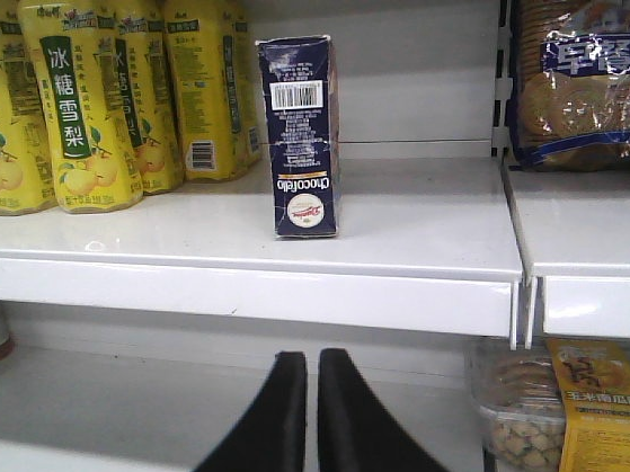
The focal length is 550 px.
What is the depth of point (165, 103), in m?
0.519
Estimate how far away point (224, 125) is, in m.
0.549
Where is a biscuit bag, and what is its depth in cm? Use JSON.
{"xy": [591, 78], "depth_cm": 46.5}
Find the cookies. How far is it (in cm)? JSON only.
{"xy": [299, 135], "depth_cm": 33.7}
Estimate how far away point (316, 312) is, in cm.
31.7
